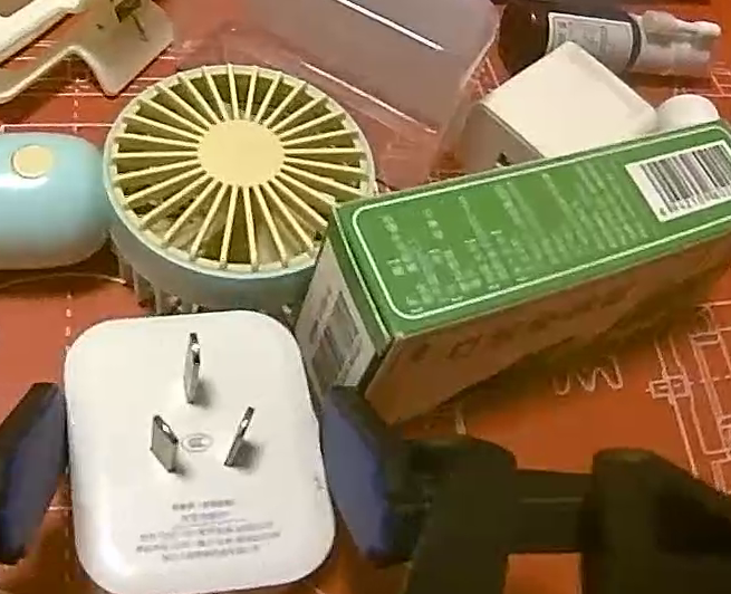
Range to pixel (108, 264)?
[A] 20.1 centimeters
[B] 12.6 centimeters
[A]
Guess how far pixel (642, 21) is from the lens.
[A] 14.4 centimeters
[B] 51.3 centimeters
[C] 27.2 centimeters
[C]
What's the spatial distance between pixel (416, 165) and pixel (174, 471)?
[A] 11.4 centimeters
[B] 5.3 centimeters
[A]
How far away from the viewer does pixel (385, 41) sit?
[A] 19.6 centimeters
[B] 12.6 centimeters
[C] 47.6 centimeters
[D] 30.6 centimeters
[A]
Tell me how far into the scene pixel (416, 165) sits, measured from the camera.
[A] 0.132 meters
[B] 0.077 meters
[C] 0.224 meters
[C]
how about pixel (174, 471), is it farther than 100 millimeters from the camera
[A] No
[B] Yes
[B]
